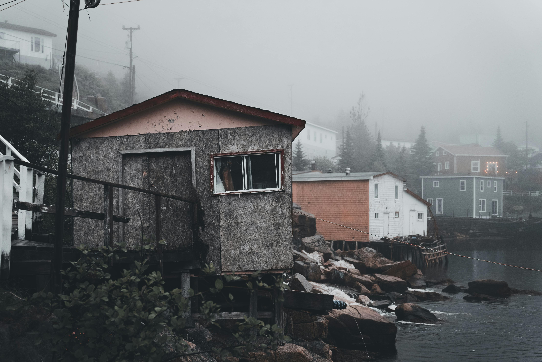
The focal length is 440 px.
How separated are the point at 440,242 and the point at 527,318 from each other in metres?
18.8

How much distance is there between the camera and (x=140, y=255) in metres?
7.39

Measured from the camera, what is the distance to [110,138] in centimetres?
939

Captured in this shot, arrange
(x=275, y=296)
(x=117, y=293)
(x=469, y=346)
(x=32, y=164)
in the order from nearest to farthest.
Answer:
(x=117, y=293) < (x=32, y=164) < (x=275, y=296) < (x=469, y=346)

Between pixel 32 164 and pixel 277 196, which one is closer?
pixel 32 164

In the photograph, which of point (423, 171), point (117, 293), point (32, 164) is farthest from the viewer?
point (423, 171)

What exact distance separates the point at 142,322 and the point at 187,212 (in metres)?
3.70

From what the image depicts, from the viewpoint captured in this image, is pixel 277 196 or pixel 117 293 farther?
pixel 277 196

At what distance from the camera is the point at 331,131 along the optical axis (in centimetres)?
7900

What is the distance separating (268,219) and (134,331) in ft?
14.6

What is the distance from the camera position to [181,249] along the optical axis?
9.16 metres

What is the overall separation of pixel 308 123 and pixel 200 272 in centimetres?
6297

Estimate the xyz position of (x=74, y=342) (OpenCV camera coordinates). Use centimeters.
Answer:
(-232, 191, 518)

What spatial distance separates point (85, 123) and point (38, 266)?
4.06 meters

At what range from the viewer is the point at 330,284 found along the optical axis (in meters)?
20.8

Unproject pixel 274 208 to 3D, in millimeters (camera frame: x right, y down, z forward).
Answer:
(79, 551, 8922)

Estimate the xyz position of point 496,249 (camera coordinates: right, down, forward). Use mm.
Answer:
(21919, 6694, 42531)

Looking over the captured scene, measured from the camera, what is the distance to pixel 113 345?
489 cm

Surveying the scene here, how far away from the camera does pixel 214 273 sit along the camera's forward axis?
220 inches

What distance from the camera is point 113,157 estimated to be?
9367mm

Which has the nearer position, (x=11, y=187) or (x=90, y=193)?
(x=11, y=187)

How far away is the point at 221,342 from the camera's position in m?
9.16

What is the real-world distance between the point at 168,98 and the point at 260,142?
2150 millimetres
